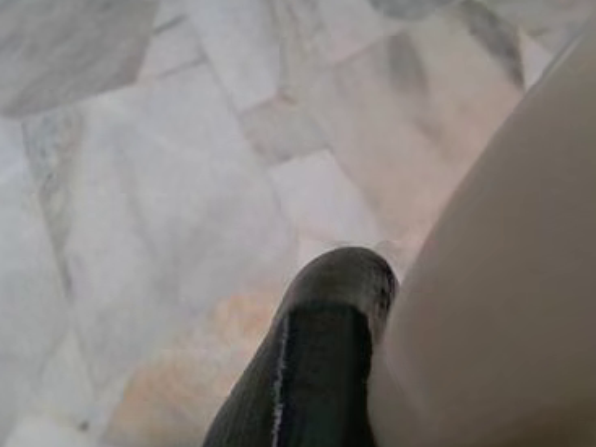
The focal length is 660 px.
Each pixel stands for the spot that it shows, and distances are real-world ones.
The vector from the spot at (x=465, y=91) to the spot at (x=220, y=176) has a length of 0.422 metres.
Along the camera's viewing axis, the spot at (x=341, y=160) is 0.991 metres out.
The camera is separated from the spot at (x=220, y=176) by 0.976 metres.
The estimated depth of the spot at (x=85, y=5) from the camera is 1.166 metres.
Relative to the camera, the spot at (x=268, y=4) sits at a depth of 1.172 metres.
